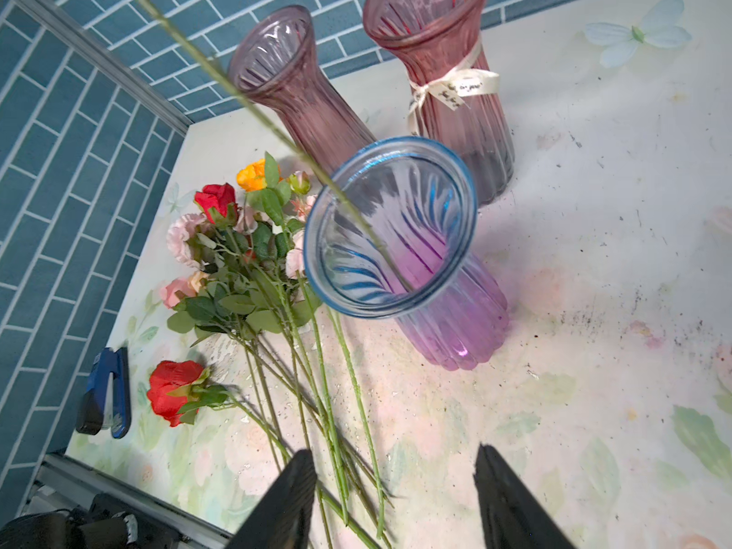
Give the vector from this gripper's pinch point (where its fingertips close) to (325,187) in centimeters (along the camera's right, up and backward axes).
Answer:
(-3.0, 10.3, -10.2)

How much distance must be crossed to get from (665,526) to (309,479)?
0.314 meters

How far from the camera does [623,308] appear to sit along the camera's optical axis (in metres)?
0.278

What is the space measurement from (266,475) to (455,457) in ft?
0.803

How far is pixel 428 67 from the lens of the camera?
0.242 meters

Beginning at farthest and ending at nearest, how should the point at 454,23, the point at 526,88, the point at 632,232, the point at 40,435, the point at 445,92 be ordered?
the point at 40,435
the point at 526,88
the point at 632,232
the point at 445,92
the point at 454,23

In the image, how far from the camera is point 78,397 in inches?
26.36

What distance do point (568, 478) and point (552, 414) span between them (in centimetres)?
5.0

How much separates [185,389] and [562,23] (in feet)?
2.354

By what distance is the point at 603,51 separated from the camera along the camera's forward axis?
0.379 m

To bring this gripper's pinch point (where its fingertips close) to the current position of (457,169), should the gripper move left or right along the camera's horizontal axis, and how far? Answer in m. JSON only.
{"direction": "right", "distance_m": 0.042}

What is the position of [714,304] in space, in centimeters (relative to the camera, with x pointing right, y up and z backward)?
(31.0, -2.4, -24.7)

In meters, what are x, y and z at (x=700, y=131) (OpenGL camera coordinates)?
(0.348, 0.140, -0.298)

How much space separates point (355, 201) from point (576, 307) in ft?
0.832

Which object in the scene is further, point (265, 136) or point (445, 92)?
point (265, 136)

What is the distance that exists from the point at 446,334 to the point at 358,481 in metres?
0.205

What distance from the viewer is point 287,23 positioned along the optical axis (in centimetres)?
31.4

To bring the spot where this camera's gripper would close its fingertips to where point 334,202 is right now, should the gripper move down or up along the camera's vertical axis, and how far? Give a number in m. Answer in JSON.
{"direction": "up", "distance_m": 0.095}

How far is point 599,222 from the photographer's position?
314mm

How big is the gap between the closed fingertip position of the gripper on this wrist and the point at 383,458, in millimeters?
279

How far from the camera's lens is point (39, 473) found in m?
0.615

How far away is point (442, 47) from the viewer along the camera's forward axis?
22.7 centimetres

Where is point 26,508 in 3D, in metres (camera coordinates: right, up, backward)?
(-0.608, -0.395, -0.592)

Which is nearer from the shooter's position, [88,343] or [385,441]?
[385,441]

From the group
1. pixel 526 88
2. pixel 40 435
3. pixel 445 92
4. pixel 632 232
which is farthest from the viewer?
pixel 40 435

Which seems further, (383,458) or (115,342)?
(115,342)

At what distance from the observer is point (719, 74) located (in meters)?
0.308
